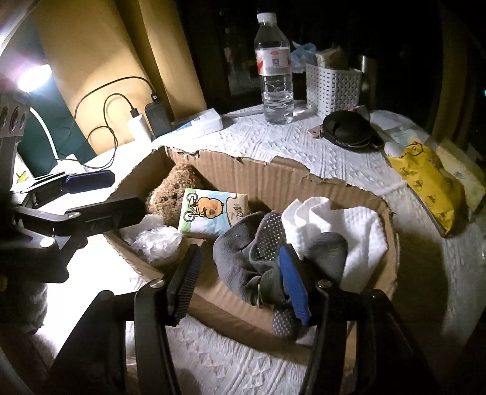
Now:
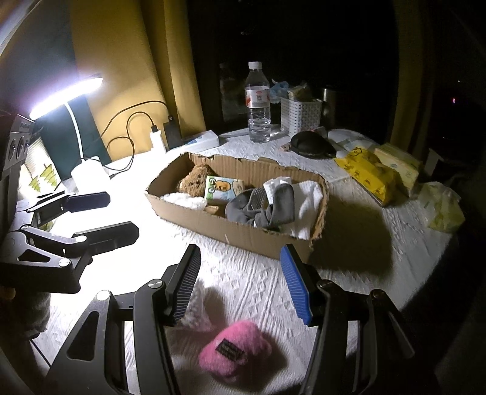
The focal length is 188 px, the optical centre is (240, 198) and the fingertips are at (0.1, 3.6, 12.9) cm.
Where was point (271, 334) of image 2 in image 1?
out of view
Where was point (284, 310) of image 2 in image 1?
out of view
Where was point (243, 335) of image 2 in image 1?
out of view
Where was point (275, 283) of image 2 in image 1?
[280, 375]
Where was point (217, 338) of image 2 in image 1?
out of view
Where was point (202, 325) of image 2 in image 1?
out of view
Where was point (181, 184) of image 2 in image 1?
[152, 199]
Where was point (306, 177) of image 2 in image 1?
[357, 200]
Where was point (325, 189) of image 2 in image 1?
[392, 230]
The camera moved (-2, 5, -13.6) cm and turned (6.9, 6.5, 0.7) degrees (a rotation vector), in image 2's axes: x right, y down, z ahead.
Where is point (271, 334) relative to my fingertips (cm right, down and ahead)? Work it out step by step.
In image 1: out of view, so can't triangulate
Depth ≈ 17.1 cm
Right of the camera ≈ 3.5 cm
Down from the camera ≈ 15.5 cm
From the fingertips = (right, down, depth) − fingertips = (3.5, 15.5, 17.1) − (0.1, 3.6, 12.9) = (3.4, 11.9, 4.2) cm
Is that point where the fingertips would close? no
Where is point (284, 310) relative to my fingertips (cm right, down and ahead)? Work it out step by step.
In image 1: out of view, so can't triangulate
Depth ≈ 19.2 cm
Right of the camera ≈ 5.3 cm
Down from the camera ≈ 13.4 cm
From the fingertips = (right, down, depth) − fingertips = (5.3, 13.4, 19.2) − (0.1, 3.6, 12.9) = (5.2, 9.8, 6.3) cm
Is that point where the fingertips would close? no
